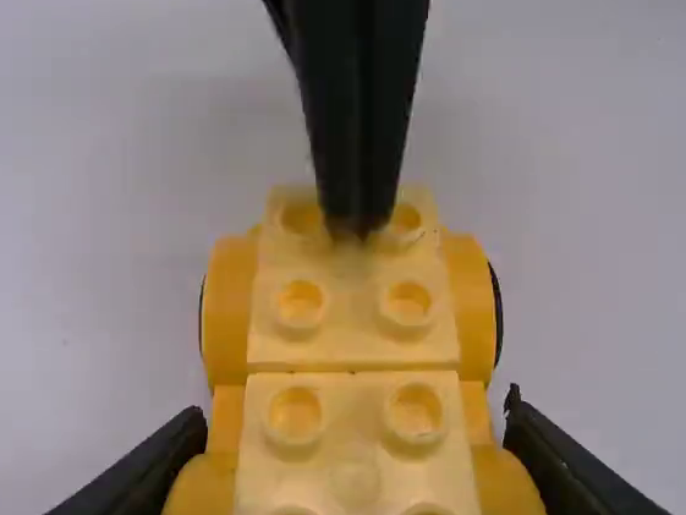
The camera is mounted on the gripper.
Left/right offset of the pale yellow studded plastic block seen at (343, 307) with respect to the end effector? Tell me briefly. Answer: Approximately 0.2 cm left.
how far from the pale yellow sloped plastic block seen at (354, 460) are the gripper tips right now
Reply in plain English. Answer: About 3.6 cm from the pale yellow sloped plastic block seen at (354, 460).
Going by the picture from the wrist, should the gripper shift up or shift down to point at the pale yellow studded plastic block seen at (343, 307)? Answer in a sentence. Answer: Go up to aim at the pale yellow studded plastic block seen at (343, 307).
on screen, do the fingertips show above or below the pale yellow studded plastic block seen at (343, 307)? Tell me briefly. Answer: In the image, the fingertips are below the pale yellow studded plastic block seen at (343, 307).
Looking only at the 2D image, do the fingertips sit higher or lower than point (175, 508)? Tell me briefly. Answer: The fingertips are higher in the 2D image.
